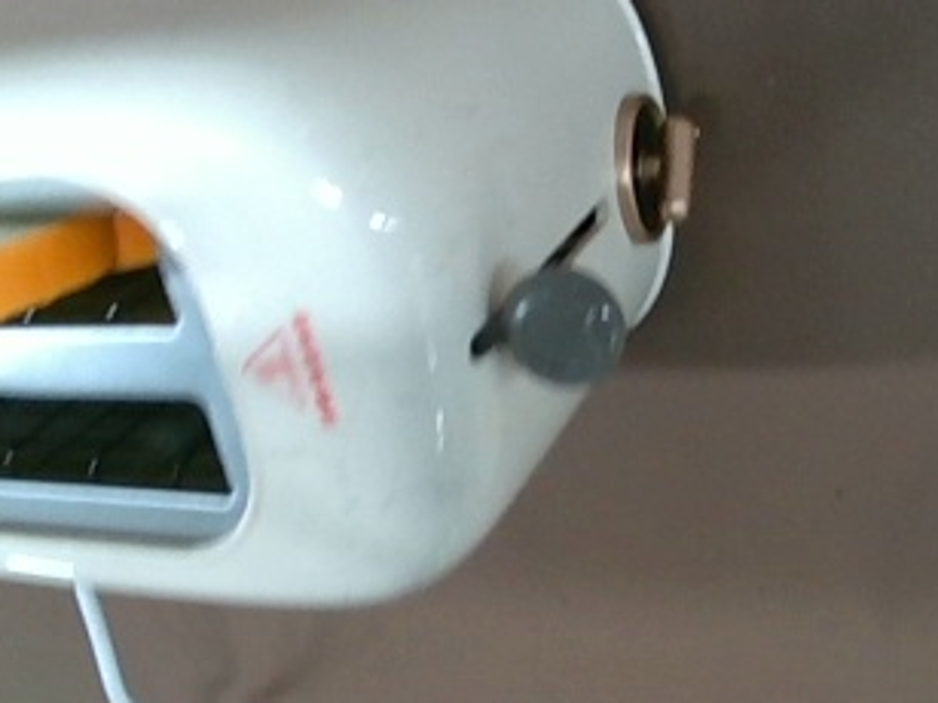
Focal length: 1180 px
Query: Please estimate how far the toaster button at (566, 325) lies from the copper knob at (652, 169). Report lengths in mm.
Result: 97 mm
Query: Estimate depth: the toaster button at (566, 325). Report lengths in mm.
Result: 222 mm
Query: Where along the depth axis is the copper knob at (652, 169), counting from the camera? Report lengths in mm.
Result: 305 mm
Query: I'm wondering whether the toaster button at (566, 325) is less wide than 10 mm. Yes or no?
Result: no
